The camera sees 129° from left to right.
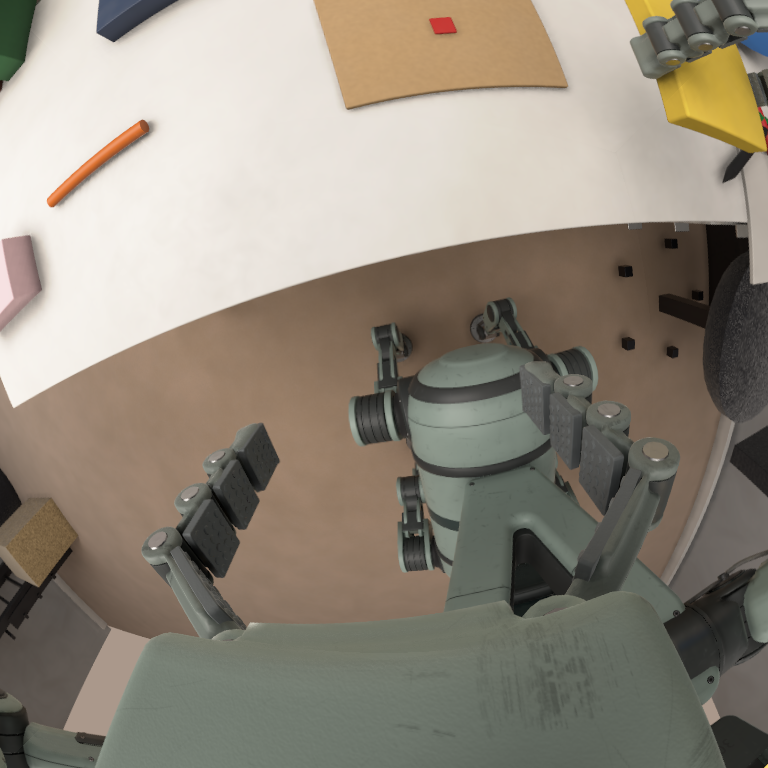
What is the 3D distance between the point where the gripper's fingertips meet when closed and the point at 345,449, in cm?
109.2

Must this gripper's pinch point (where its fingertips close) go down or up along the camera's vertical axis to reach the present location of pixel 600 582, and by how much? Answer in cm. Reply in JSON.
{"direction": "down", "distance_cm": 2.4}

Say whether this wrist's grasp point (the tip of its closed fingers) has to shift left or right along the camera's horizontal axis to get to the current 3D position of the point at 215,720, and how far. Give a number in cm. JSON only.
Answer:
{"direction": "left", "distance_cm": 2.5}

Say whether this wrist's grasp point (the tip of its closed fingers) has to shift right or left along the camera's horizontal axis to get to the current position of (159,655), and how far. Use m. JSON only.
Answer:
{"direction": "left", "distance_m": 0.040}

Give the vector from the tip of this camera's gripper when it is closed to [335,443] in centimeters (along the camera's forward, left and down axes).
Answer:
(105.1, 17.7, 19.8)

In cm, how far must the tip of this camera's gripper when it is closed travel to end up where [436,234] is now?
17.7

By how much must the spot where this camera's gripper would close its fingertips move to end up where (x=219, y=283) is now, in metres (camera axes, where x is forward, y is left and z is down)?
(0.123, 0.150, -0.104)

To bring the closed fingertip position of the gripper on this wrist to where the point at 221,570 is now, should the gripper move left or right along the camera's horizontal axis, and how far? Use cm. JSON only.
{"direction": "left", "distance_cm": 5.8}

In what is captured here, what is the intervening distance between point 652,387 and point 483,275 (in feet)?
2.870

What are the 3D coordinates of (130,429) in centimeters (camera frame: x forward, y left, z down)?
(121.0, 111.5, 20.0)

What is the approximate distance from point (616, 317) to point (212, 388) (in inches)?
57.57

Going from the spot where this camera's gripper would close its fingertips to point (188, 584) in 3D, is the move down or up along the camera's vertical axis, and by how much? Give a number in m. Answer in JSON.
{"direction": "down", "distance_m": 0.036}

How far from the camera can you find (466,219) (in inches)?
9.86

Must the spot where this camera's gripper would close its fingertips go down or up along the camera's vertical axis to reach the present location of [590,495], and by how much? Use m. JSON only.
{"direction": "down", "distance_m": 0.020}

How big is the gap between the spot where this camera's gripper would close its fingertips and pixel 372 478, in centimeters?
116.2

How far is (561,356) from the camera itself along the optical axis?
1.787 ft

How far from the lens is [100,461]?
1297 millimetres

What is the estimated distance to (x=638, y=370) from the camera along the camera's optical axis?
107.1 centimetres

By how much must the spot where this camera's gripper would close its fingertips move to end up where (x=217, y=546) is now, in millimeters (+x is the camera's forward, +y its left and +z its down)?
(-54, 59, 39)

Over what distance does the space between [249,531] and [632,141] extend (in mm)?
1737
